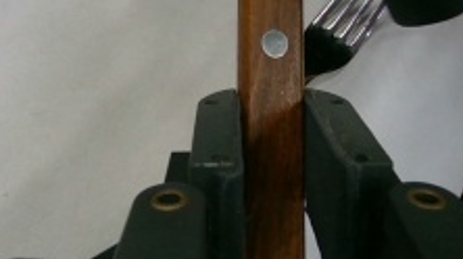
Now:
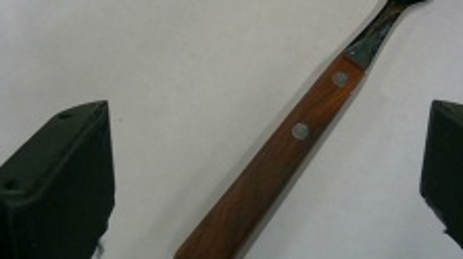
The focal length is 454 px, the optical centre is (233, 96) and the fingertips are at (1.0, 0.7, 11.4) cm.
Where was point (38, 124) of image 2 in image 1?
out of view
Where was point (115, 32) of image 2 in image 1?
[9, 98]
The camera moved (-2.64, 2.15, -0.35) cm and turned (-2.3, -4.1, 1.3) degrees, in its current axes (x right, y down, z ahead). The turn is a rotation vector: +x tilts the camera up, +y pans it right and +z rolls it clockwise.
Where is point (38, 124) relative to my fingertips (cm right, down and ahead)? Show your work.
Same point in image 1: out of view, so can't triangulate
Depth ≈ 17.0 cm
Right of the camera = (x − centre x) × depth ÷ focal length = (38 − 233) × 17.0 ÷ 454 = -7.3 cm
Down from the camera = (y − centre y) × depth ÷ focal length = (124 − 96) × 17.0 ÷ 454 = 1.0 cm
Offset = (right, down, depth) − fingertips = (-7.3, 1.0, 17.0) − (1.0, 0.7, 11.4) = (-8.3, 0.3, 5.6) cm
Would the fingertips close on that exact spot? no
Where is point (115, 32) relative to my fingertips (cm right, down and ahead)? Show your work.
Same point in image 1: (9, 98)
Lens distortion: small
Corrected for the turn = (9, 98) rotated by (2.3, 4.1, -1.3) degrees = (48, 85)
Disparity in x = 48 − 115 = -67 px
Pixels from centre = 48 − 233 = -185 px
Depth = (focal length × move right − pixels from centre × move ahead) ÷ disparity = (454 × (-2.64) − (-185) × (-0.35)) ÷ (-67) = (-1198.56 − 64.75) ÷ (-67) = -1263.31 ÷ (-67) = 18.9 cm
Right of the camera = (x − centre x) × depth ÷ focal length = (115 − 233) × 18.9 ÷ 454 = -4.9 cm
Down from the camera = (y − centre y) × depth ÷ focal length = (32 − 96) × 18.9 ÷ 454 = -2.7 cm
Offset = (right, down, depth) − fingertips = (-4.9, -2.7, 18.9) − (1.0, 0.7, 11.4) = (-5.9, -3.4, 7.5) cm
Would the fingertips close on that exact spot? no
